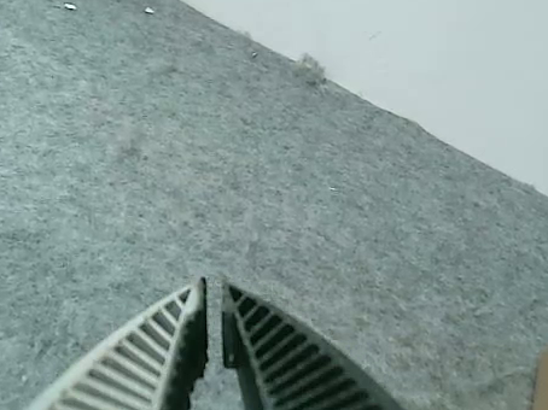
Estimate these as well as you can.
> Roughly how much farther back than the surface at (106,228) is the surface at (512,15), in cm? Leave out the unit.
16.8
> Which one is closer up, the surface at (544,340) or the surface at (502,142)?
surface at (544,340)
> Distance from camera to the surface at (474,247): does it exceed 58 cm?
No
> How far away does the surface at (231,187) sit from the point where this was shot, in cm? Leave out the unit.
29.1
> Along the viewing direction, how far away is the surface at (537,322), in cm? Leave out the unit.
29.6
